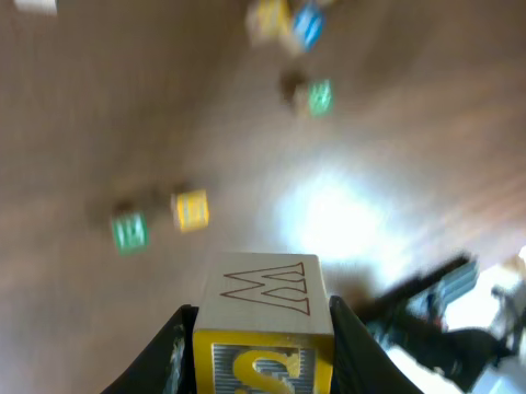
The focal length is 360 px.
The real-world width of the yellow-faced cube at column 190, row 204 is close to 0.035 m.
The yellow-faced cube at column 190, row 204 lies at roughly 0.367 m from the camera.
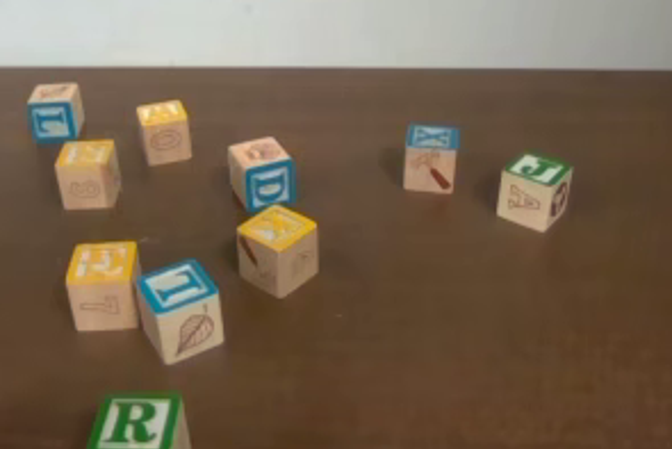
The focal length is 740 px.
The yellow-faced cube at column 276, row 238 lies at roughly 0.368 m from the camera.
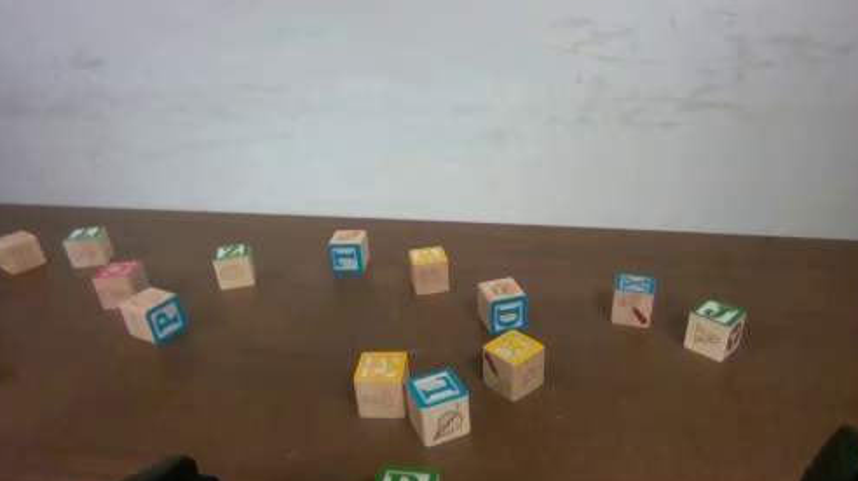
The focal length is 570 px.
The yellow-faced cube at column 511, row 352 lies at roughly 0.369 m from the camera.
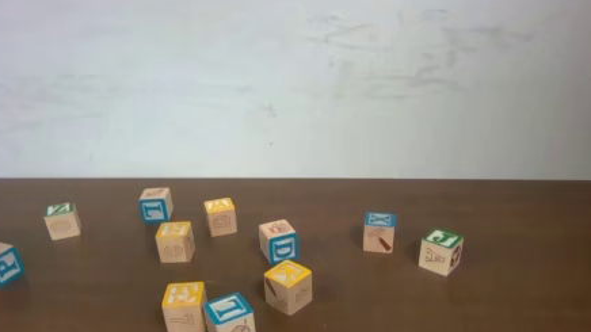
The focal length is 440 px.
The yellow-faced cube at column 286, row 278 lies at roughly 0.370 m from the camera.
